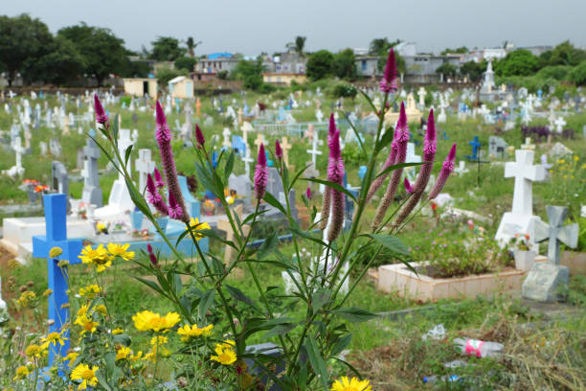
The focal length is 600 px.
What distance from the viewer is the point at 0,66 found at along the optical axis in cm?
4488

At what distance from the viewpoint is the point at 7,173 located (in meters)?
11.7

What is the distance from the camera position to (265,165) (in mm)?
1262

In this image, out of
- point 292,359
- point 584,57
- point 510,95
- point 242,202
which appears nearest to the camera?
point 292,359

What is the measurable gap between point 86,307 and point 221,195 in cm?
71

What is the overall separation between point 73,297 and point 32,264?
515 centimetres

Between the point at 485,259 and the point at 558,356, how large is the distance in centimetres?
318

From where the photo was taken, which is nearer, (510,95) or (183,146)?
(183,146)

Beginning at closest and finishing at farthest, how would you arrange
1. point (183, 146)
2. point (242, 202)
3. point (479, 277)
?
1. point (479, 277)
2. point (242, 202)
3. point (183, 146)

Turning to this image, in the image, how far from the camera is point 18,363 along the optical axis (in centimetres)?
234

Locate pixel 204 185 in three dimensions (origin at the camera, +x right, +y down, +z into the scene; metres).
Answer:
(-0.18, -0.02, 1.24)

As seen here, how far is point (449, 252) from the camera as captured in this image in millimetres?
6316

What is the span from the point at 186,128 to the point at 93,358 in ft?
51.4

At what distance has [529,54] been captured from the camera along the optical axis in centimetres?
6147

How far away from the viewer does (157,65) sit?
75.6 metres

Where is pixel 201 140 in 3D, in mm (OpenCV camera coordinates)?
(-194, -117, 1277)

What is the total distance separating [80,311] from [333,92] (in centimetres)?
3594

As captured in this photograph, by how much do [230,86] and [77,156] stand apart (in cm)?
4086

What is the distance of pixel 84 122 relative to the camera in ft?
61.6

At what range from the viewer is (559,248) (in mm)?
6098

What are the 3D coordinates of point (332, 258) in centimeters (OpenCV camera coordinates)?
(10, 15, 147)

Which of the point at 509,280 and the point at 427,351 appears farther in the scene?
the point at 509,280

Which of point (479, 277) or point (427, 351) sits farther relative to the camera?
point (479, 277)
